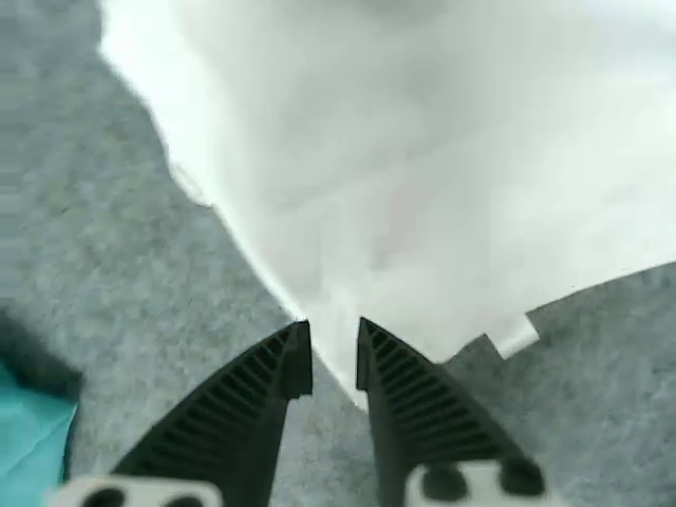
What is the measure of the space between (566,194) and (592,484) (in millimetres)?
135

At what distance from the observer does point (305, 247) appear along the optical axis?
0.575 ft

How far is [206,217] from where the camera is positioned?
0.17 metres

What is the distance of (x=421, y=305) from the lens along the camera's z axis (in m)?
0.18

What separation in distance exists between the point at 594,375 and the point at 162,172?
0.604 feet

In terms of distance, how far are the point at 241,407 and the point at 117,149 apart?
110 millimetres

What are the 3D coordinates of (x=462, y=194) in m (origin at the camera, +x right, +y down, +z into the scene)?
(0.044, -0.021, 0.169)

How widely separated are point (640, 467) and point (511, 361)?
84 mm

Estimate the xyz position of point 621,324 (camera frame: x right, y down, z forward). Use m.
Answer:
(0.111, 0.027, 0.186)

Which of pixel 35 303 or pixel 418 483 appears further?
pixel 35 303

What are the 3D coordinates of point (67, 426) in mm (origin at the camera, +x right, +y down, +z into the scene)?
(-105, 67, 186)

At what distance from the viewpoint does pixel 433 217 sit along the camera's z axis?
0.17 metres

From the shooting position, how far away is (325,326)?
186mm

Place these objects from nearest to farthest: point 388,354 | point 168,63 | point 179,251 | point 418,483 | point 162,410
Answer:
1. point 418,483
2. point 388,354
3. point 168,63
4. point 179,251
5. point 162,410

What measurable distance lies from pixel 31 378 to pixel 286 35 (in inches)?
6.56

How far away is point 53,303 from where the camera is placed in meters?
0.18

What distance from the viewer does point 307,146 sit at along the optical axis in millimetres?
163

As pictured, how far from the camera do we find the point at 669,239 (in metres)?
0.17

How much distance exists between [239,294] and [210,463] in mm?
103

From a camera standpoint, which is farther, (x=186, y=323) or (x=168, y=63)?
(x=186, y=323)

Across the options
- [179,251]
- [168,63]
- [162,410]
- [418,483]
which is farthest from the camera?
[162,410]

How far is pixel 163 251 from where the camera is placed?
0.18m

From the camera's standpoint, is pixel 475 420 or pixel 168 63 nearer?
pixel 475 420
